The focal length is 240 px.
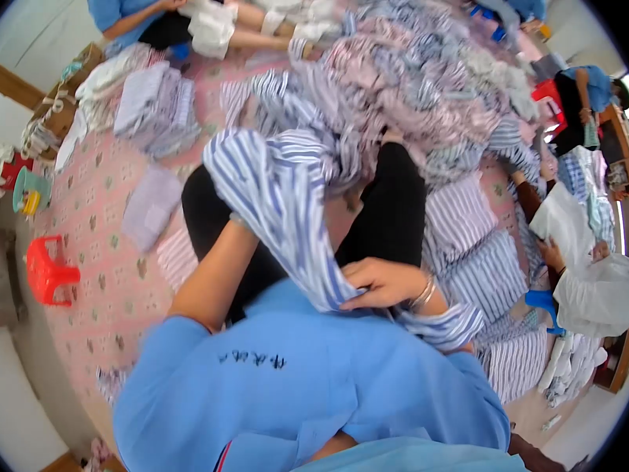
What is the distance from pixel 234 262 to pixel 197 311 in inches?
3.78

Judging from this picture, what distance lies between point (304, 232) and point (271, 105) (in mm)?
565

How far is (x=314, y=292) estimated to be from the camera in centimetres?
30.0

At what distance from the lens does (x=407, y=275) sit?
0.314m

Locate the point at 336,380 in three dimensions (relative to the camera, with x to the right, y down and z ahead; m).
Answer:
(0.022, 0.134, 0.195)

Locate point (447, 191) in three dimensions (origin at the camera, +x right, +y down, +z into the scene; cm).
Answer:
(47.8, -15.6, 75.5)

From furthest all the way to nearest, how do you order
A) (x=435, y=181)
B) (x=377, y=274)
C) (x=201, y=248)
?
1. (x=435, y=181)
2. (x=201, y=248)
3. (x=377, y=274)

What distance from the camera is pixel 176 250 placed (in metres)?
0.767

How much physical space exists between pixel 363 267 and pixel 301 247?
3.40 inches

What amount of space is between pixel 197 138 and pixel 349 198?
2.102 ft

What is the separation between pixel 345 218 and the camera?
85.1cm

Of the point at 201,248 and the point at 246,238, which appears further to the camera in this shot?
the point at 201,248

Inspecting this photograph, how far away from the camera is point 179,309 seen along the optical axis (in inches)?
12.56

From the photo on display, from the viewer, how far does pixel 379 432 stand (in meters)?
0.137

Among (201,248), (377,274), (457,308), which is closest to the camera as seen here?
(377,274)

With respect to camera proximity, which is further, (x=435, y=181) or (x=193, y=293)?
(x=435, y=181)

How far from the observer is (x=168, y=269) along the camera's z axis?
2.515ft

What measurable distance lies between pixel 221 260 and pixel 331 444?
287mm

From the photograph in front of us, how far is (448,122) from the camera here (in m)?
0.658

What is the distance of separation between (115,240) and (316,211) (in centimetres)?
97.0

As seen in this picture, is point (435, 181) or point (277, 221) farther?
point (435, 181)

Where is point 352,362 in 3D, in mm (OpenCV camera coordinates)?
(40, 126, 216)

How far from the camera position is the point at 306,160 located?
36.1 centimetres
